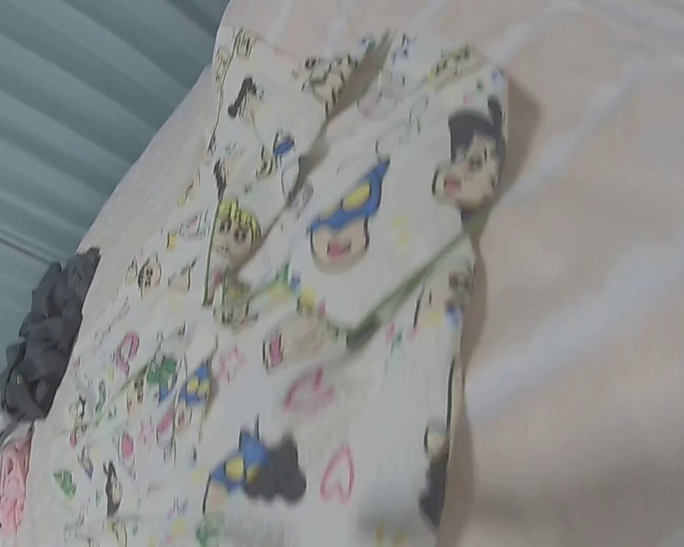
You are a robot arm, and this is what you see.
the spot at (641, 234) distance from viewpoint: 106 millimeters
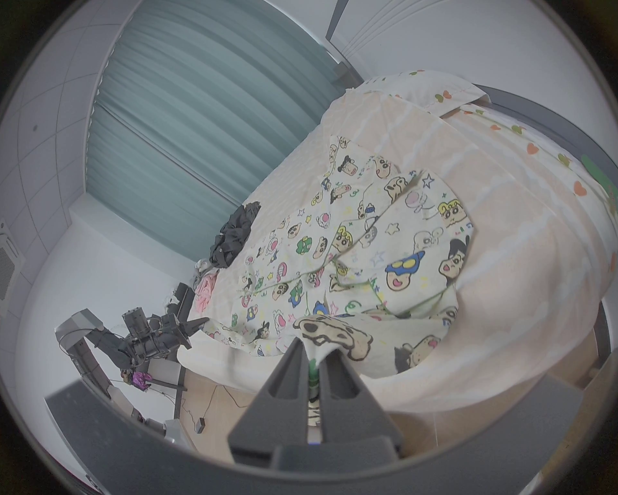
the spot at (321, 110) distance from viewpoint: 1256 millimeters
